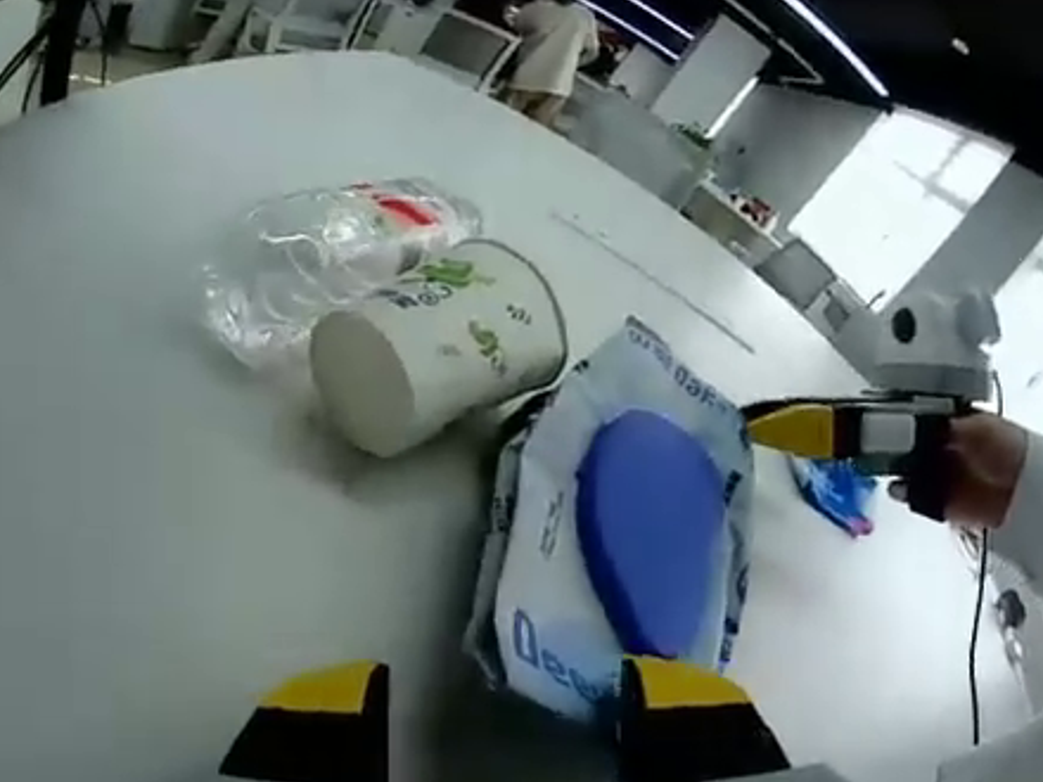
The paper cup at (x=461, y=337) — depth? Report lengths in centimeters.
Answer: 16 cm
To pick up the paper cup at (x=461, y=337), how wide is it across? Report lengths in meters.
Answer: 0.05 m
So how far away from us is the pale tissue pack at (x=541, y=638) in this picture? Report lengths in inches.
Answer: 4 in
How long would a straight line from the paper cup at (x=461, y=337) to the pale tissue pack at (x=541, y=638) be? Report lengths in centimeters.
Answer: 10 cm
